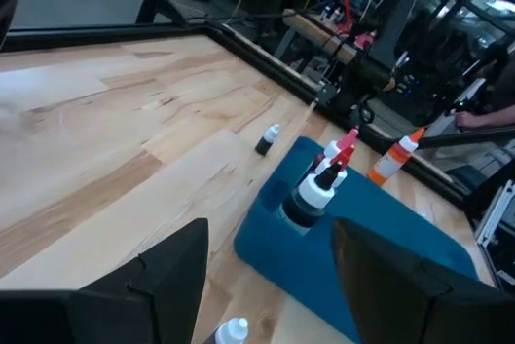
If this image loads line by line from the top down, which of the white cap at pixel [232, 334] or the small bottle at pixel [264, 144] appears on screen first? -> The small bottle.
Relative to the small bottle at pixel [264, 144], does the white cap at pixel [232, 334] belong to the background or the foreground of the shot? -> The foreground.
